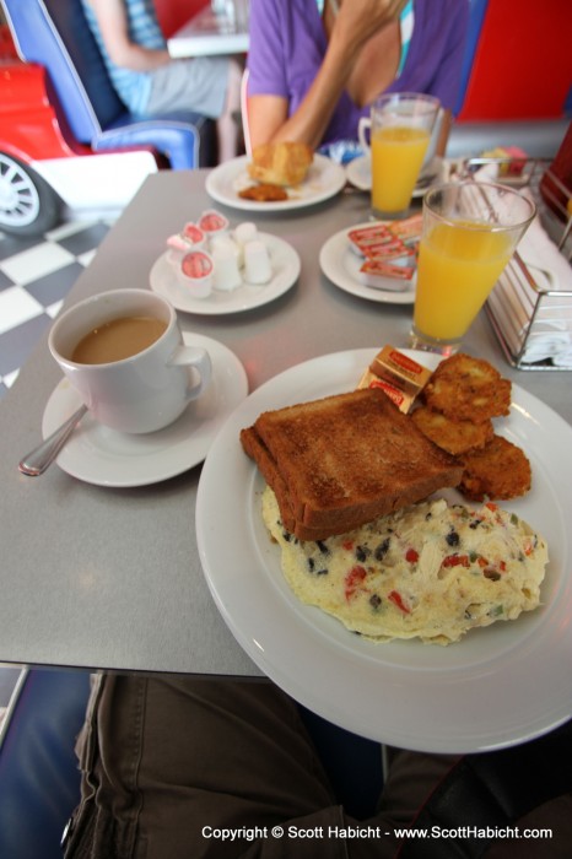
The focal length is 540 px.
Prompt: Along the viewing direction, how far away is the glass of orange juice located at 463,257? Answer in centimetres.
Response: The camera is 42 cm from the glass of orange juice located at 463,257.

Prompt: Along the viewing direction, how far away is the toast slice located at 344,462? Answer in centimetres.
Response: The camera is 33 cm from the toast slice located at 344,462.

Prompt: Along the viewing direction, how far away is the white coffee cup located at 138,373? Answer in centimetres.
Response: The camera is 33 cm from the white coffee cup located at 138,373.

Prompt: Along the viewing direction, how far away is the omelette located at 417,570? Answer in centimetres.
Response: The camera is 29 cm from the omelette located at 417,570.

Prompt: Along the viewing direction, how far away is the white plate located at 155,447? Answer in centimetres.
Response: The camera is 37 cm from the white plate located at 155,447.

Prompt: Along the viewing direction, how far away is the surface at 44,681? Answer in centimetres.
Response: The camera is 45 cm from the surface at 44,681.

